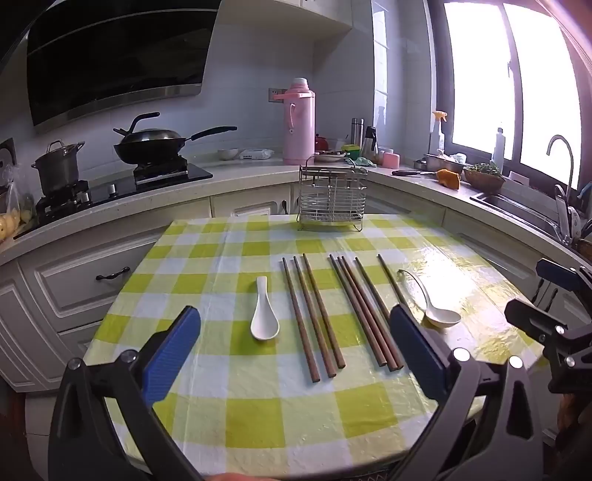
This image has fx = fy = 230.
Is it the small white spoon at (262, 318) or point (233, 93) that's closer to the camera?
The small white spoon at (262, 318) is closer.

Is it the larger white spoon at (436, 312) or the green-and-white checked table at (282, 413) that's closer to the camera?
The green-and-white checked table is closer.

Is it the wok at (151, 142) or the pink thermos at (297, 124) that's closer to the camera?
The wok is closer.

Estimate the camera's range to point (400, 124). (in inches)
Maybe 43.8 in.

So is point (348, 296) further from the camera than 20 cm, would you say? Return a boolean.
True

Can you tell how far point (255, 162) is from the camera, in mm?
948 mm.

